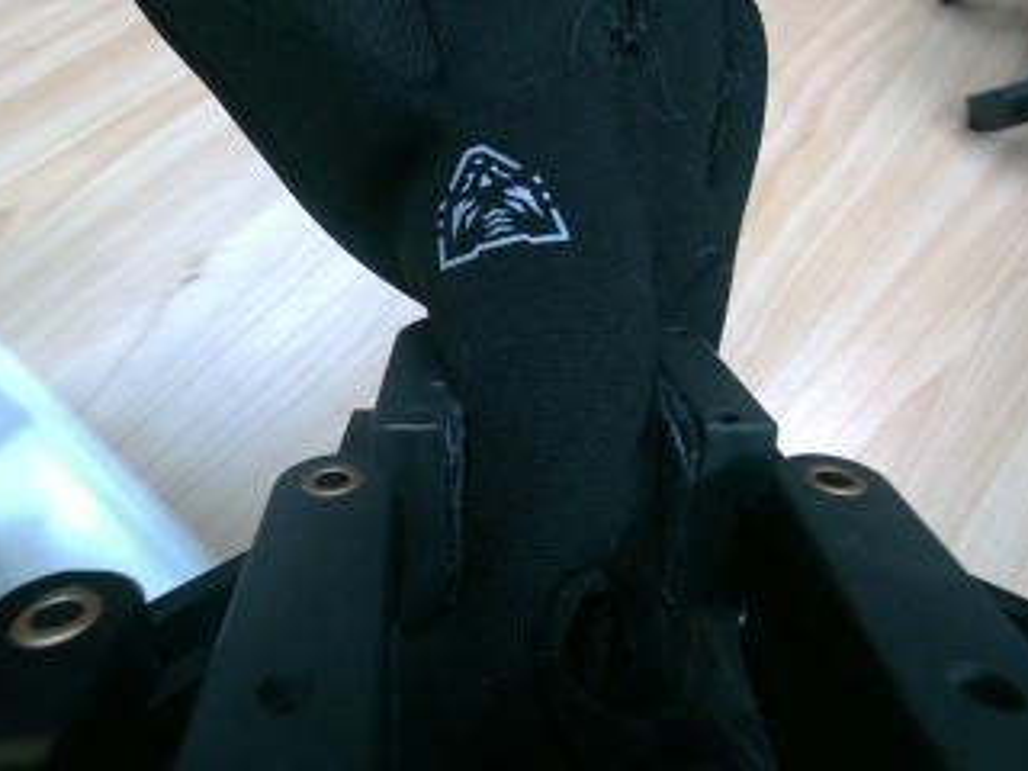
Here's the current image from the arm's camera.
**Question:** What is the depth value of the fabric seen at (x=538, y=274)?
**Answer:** ~89 mm

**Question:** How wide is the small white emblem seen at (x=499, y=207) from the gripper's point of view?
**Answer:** ~14 mm

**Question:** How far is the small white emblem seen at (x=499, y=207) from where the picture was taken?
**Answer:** ~92 mm

